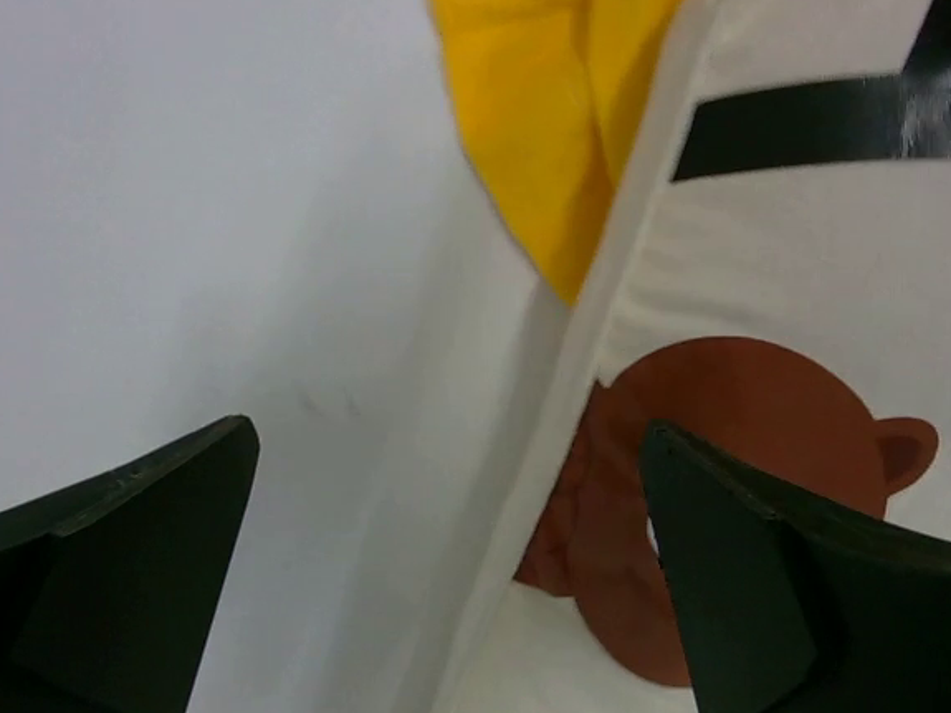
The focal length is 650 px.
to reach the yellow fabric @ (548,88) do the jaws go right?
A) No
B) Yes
B

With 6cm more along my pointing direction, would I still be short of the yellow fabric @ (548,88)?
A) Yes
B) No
A

